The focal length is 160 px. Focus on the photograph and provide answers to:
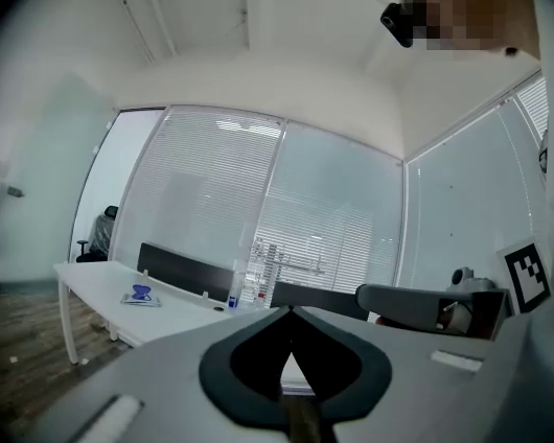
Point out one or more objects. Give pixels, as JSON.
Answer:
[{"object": "pack", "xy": [142, 297]}]

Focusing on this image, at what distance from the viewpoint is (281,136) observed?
1302mm

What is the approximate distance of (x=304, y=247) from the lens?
1.141 m

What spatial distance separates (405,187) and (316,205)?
3.079 ft

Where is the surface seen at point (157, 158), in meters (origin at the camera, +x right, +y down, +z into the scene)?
(-1.097, -0.585, 1.238)

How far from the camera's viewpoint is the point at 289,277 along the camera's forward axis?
3.607 ft

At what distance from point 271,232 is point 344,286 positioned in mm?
708

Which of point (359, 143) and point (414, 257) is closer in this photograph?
point (414, 257)

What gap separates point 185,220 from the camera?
1.153 m

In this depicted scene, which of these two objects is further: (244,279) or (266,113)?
(266,113)

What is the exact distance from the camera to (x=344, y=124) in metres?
1.282

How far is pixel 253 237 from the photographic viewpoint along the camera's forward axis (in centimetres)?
115.1

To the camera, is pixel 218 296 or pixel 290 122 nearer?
pixel 218 296

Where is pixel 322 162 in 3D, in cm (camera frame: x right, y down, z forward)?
(37.7, -50.6, 126.6)

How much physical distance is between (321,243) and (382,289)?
1.072 m

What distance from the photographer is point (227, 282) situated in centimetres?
104.1

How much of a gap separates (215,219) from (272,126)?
0.944m

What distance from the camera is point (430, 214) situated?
3.071 ft
